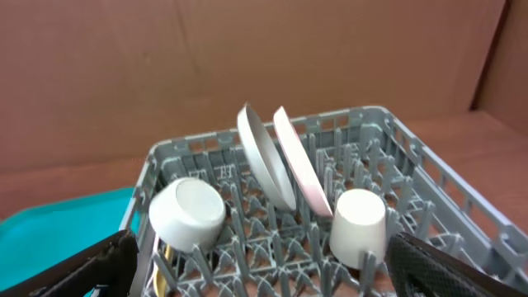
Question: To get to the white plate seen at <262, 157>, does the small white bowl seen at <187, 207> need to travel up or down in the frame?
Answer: Up

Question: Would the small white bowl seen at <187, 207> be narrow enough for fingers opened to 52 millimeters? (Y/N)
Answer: N

